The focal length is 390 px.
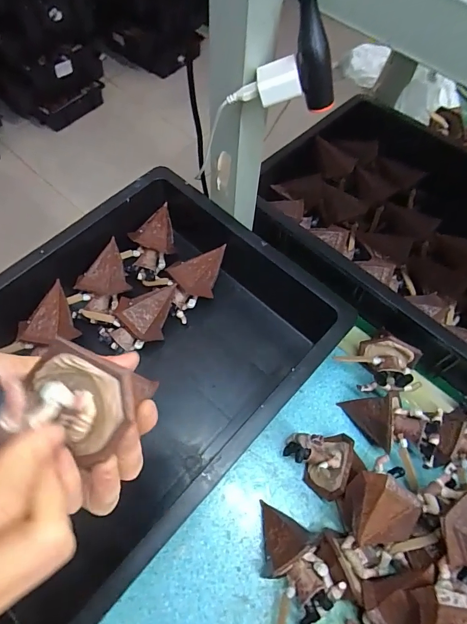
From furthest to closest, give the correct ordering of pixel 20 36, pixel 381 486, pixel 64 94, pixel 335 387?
1. pixel 64 94
2. pixel 20 36
3. pixel 335 387
4. pixel 381 486

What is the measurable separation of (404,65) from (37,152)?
146.6 centimetres

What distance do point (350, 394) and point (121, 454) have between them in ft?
1.09

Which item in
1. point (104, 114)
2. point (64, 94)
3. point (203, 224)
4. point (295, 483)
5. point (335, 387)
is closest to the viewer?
point (295, 483)

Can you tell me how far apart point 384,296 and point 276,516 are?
0.890 ft

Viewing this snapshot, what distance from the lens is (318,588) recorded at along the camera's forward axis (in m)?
0.34

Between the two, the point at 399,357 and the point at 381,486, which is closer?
the point at 381,486

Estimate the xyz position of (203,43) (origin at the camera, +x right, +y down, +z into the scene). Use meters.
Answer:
(-0.135, -1.200, 1.733)

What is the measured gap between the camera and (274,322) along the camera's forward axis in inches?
19.61

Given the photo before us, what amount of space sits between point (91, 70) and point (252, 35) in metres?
1.56

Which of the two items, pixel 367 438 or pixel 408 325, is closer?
pixel 367 438

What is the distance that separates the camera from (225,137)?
0.38m

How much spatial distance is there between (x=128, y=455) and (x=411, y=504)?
0.873ft

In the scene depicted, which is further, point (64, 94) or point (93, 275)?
point (64, 94)

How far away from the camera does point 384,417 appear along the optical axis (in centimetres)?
40.7

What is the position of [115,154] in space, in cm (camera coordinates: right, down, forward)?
(-52.1, -69.1, 170.7)

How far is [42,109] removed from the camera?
151.3cm

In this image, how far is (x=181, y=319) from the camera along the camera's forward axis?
0.49m

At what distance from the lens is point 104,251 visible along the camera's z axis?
18.68 inches

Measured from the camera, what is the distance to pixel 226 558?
1.281 ft

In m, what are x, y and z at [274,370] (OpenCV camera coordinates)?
(0.050, 0.070, 0.468)

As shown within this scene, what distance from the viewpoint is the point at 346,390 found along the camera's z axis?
1.541 feet

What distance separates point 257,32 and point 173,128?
1.63m
